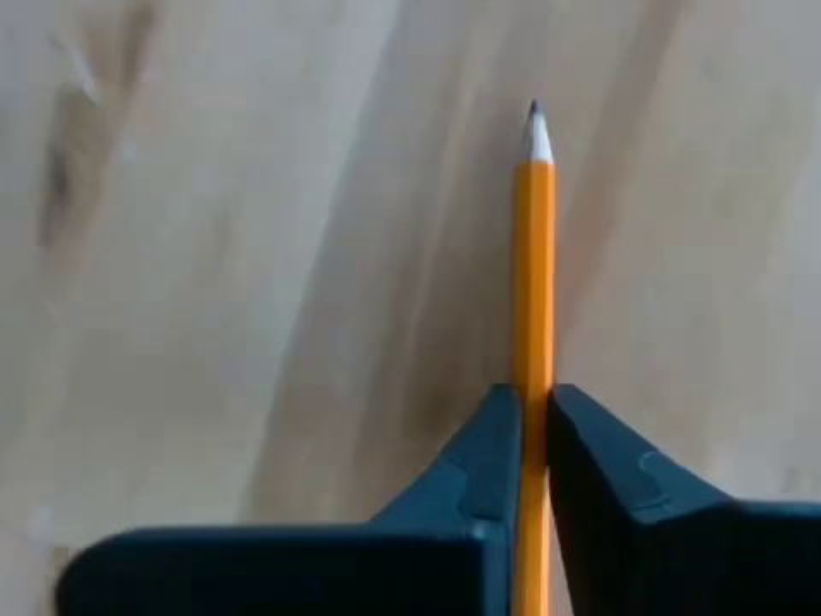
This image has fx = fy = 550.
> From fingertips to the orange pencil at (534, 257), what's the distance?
Approximately 1.2 in.
